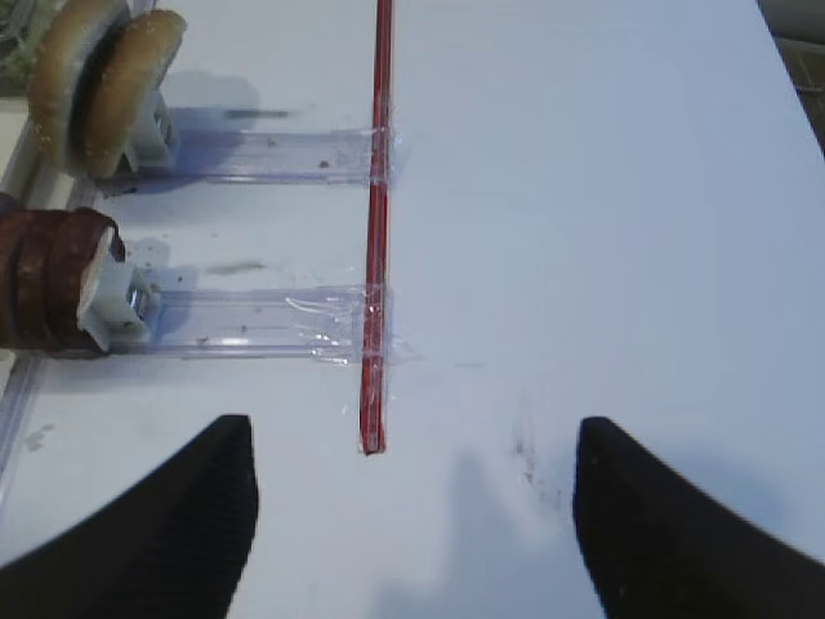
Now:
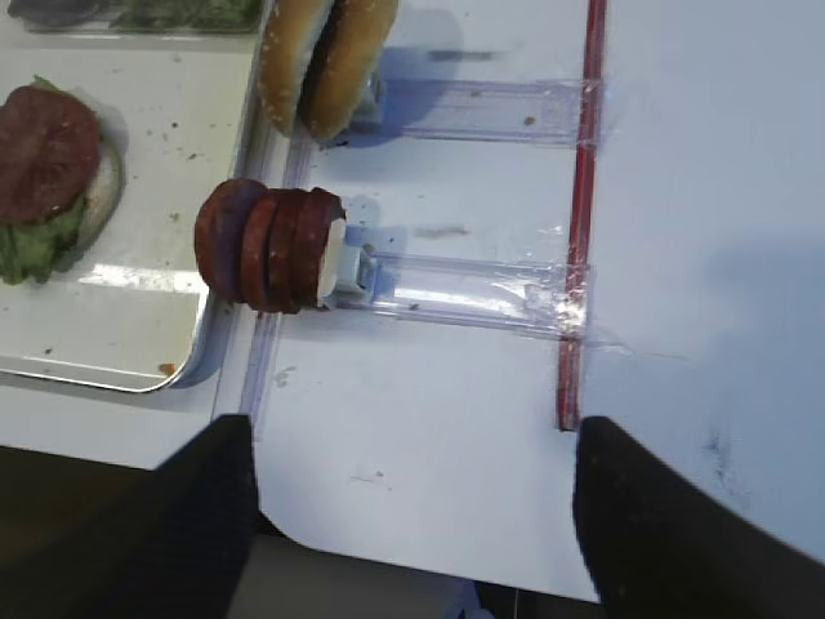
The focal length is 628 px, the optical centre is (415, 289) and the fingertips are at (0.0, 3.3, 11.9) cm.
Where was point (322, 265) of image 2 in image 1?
[85, 279]
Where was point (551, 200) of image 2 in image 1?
[347, 233]
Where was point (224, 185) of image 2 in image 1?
out of view
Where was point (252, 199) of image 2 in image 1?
[4, 212]
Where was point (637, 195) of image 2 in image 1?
[427, 223]
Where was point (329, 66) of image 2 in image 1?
[104, 82]
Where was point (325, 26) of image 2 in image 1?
[100, 41]
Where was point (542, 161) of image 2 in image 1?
[337, 200]
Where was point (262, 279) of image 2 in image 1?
[8, 296]
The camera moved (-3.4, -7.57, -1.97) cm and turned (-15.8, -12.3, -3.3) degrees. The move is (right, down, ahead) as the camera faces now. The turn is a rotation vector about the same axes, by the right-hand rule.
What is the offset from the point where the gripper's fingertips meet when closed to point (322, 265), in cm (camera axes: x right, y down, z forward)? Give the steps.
In image 1: (85, 279)
Lens distortion: small
Without the rotation = (85, 279) rotated by (15.8, 12.3, 3.3) degrees = (238, 93)
Shift in y = 93 - 265 = -172 px
Pixels from centre = 93 - 289 = -196 px
Depth = (focal length × move down - pixels from centre × move ahead) / shift = (628 × (-7.57) - (-196) × (-1.97)) / (-172) = (-4753.96 - 386.12) / (-172) = -5140.08 / (-172) = 29.9 cm
Right of the camera = (x - centre x) × depth / focal length = (322 - 415) × 29.9 / 628 = -4.4 cm
Down from the camera = (y - centre y) × depth / focal length = (265 - 289) × 29.9 / 628 = -1.1 cm
Offset = (right, down, depth) - fingertips = (-4.4, -1.1, 29.9) - (0.0, 3.3, 11.9) = (-4.4, -4.4, 18.0) cm
Would closing now pinch that exact spot? no
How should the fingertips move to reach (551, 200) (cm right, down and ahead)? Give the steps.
In image 1: (347, 233)
Lens distortion: small
Without the rotation = (347, 233) rotated by (15.8, 12.3, 3.3) degrees = (492, 48)
Shift in y = 48 - 200 = -152 px
Pixels from centre = 48 - 289 = -241 px
Depth = (focal length × move down - pixels from centre × move ahead) / shift = (628 × (-7.57) - (-241) × (-1.97)) / (-152) = (-4753.96 - 474.77) / (-152) = -5228.73 / (-152) = 34.4 cm
Right of the camera = (x - centre x) × depth / focal length = (551 - 415) × 34.4 / 628 = 7.4 cm
Down from the camera = (y - centre y) × depth / focal length = (200 - 289) × 34.4 / 628 = -4.9 cm
Offset = (right, down, depth) - fingertips = (7.4, -4.9, 34.4) - (0.0, 3.3, 11.9) = (7.4, -8.2, 22.5) cm
Would closing now pinch that exact spot? no
